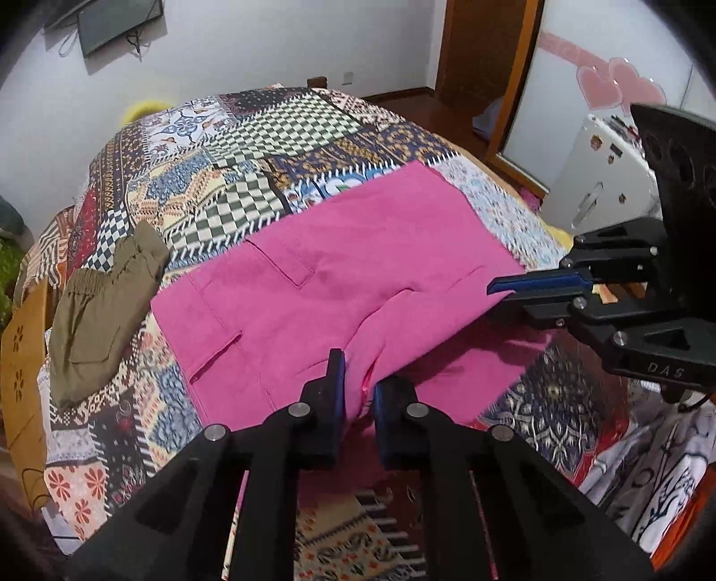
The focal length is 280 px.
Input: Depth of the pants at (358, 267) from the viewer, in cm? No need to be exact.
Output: 19 cm
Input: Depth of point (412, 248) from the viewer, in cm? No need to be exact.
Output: 21 cm
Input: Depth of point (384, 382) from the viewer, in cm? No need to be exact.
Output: 9 cm
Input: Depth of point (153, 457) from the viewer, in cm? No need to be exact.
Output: 13 cm
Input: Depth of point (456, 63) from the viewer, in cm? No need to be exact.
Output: 146 cm
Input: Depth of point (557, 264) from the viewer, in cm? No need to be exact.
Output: 26 cm
